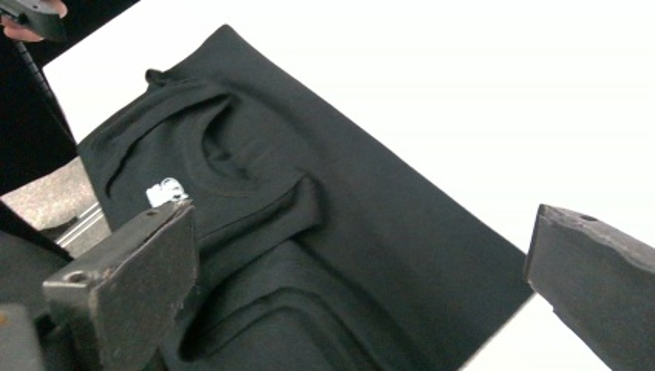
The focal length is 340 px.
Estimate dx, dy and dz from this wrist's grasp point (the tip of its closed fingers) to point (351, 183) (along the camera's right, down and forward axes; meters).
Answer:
(0.007, -0.008, 0.107)

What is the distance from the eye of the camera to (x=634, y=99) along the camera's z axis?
203 millimetres

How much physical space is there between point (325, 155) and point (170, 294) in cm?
17.0

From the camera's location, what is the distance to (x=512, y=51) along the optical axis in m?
0.24

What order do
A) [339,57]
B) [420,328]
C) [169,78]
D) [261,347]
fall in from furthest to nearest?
[169,78], [339,57], [261,347], [420,328]

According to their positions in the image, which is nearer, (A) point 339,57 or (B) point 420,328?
(B) point 420,328

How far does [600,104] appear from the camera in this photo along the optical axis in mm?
207

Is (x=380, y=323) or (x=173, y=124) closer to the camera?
(x=380, y=323)

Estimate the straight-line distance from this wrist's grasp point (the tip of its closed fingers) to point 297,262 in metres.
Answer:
0.09

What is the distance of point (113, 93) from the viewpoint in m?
0.38

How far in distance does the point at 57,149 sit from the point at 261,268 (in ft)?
4.12

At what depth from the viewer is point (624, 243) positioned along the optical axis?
2.67 inches

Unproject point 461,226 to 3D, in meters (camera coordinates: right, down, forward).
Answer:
(0.075, 0.023, 0.188)

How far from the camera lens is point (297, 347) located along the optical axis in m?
0.18

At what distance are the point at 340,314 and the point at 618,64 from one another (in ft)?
0.78

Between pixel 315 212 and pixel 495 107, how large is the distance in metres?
0.14

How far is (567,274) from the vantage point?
78mm

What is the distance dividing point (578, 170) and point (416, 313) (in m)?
0.12

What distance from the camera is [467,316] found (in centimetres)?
16.7

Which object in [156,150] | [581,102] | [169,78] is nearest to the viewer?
[581,102]

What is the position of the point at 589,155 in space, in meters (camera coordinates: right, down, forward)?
(0.152, -0.017, 0.193)

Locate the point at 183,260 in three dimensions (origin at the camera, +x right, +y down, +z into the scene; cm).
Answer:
(-3.6, 1.9, 8.4)

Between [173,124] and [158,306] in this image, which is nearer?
[158,306]

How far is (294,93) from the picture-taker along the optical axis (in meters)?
0.28

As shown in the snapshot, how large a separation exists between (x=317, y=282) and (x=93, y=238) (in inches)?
50.00

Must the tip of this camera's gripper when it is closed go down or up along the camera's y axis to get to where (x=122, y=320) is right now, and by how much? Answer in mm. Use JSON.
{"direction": "down", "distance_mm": 18}

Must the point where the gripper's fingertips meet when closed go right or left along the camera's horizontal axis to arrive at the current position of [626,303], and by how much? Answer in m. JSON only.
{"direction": "right", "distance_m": 0.048}
